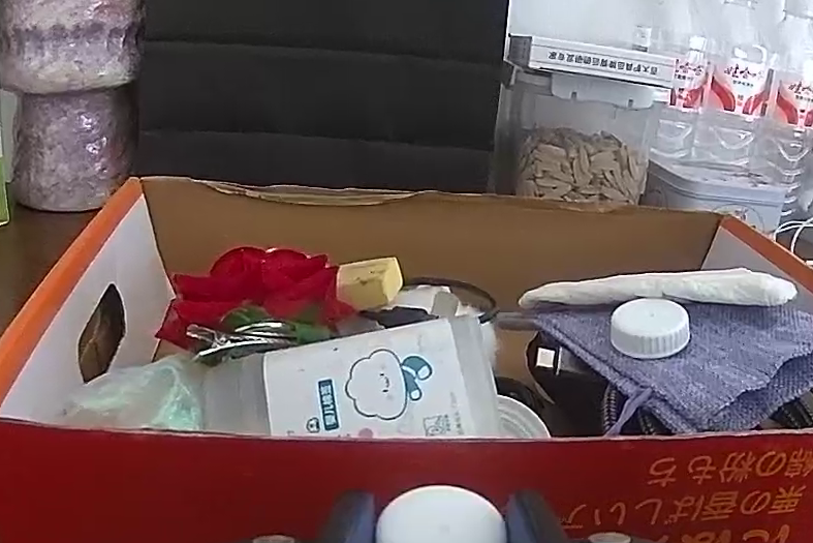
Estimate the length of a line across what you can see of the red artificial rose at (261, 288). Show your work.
Actual span ≈ 5.0 cm
Opposite edges: (172, 301), (336, 278)
Span in the image = √((336 - 172)² + (301 - 278)²) = 166 px
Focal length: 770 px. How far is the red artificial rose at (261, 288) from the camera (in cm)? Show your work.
Distance = focal length · actual span / span in the image = 770 · 5.0 / 166 = 23.2 cm
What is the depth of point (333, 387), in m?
0.213
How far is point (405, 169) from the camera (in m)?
0.544
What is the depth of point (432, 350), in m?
0.216
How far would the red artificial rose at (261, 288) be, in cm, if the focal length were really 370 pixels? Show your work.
Distance = focal length · actual span / span in the image = 370 · 5.0 / 166 = 11.1 cm
